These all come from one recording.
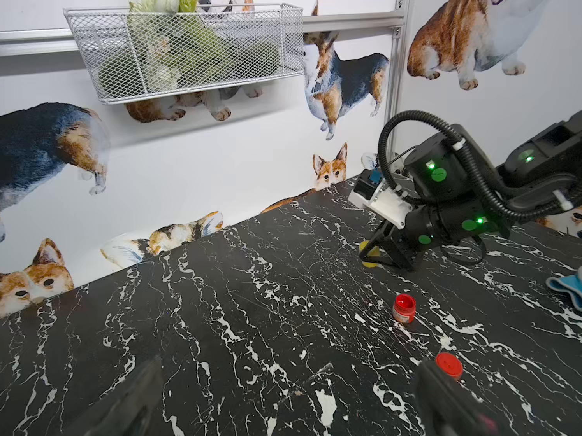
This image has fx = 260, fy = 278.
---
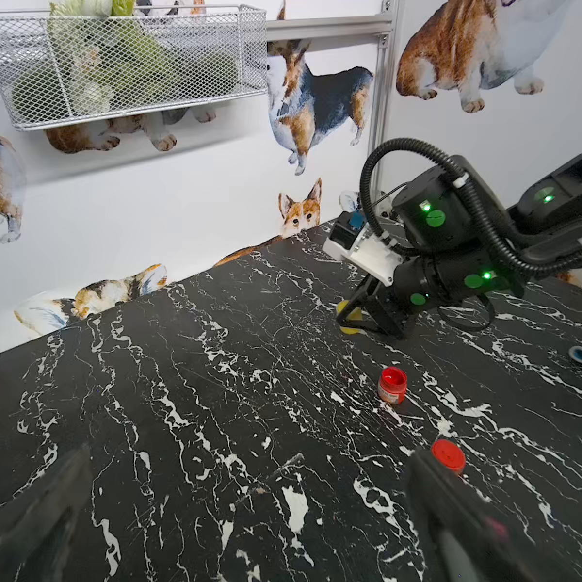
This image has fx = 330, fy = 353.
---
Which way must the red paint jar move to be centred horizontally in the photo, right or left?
left
